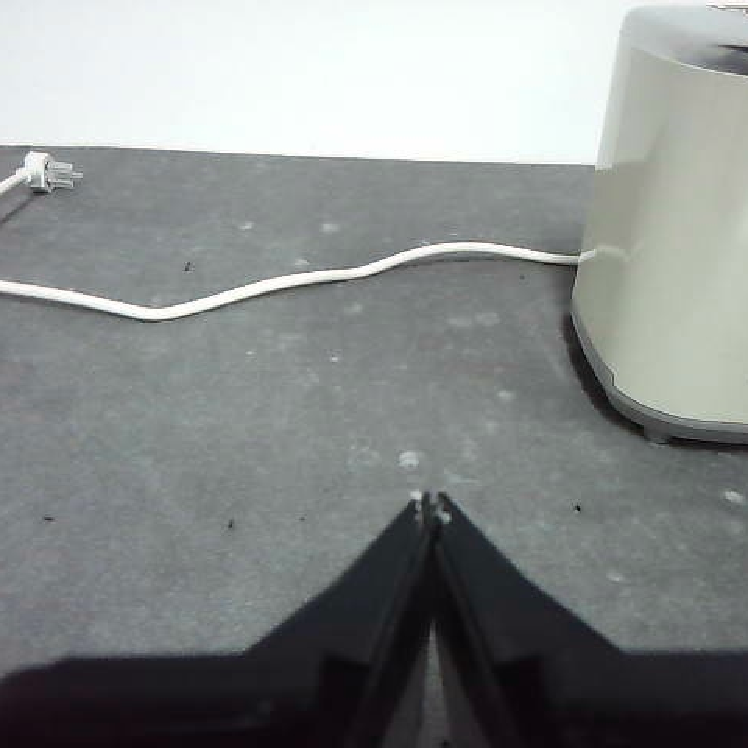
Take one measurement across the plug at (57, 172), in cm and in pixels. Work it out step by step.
Physical span ≈ 4.2 cm
Edge pixels: (25, 172), (78, 172)
Span in the image = 78 - 25 = 53 px
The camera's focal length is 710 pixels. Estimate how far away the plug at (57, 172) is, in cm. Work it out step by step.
Depth = focal length × physical span / span in the image = 710 × 4.2 / 53 = 56.3 cm
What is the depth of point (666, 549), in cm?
29.1
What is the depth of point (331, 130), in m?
0.717
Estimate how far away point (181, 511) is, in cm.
29.4
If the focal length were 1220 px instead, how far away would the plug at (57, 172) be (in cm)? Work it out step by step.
Depth = focal length × physical span / span in the image = 1220 × 4.2 / 53 = 96.7 cm
